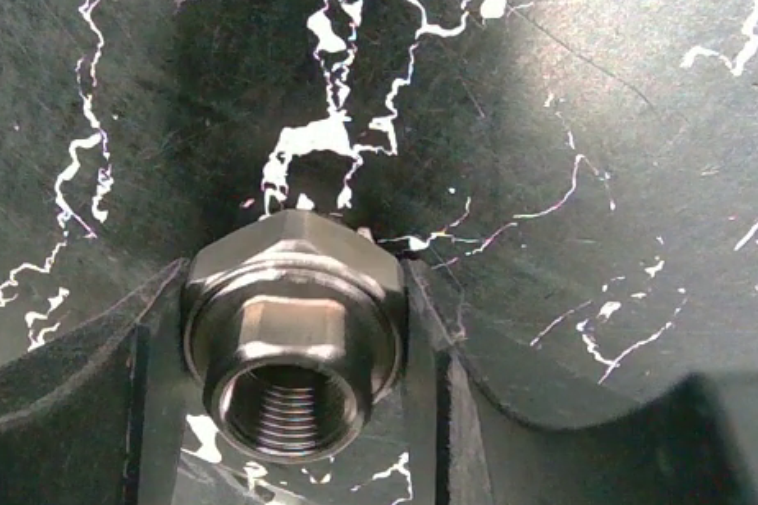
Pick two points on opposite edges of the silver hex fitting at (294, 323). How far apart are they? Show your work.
Real size ≈ 4.5 cm
Opposite edges: (294, 210), (294, 463)
Apparent size = 463 - 210 = 253 px
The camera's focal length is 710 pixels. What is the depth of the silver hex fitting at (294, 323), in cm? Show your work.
Distance from the camera = focal length · real size / apparent size = 710 · 4.5 / 253 = 12.6 cm
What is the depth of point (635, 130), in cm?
12.7
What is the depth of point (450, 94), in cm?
12.7
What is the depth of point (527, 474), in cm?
5.5
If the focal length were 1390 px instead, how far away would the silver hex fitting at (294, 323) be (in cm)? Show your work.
Distance from the camera = focal length · real size / apparent size = 1390 · 4.5 / 253 = 24.7 cm
